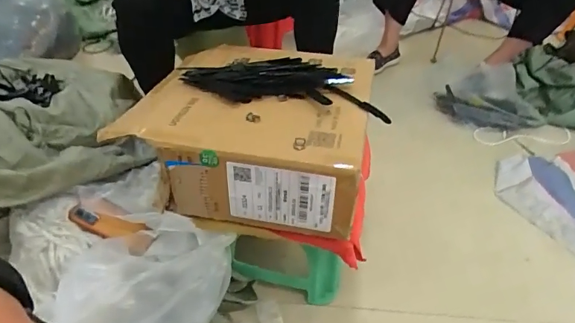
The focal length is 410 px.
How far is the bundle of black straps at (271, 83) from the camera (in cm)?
70.1
